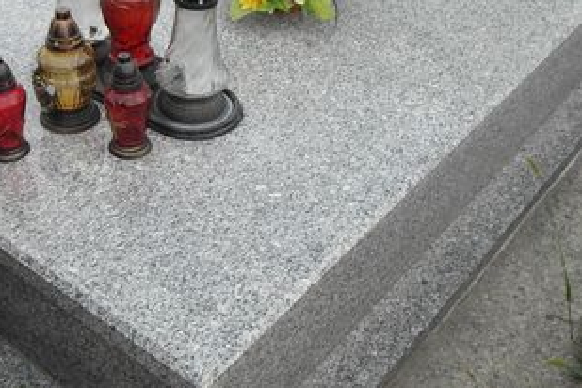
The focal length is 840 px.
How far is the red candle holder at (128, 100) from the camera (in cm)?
172.0
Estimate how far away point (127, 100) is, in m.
1.67
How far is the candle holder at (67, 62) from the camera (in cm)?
180.2
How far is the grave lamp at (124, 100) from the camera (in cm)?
172.0
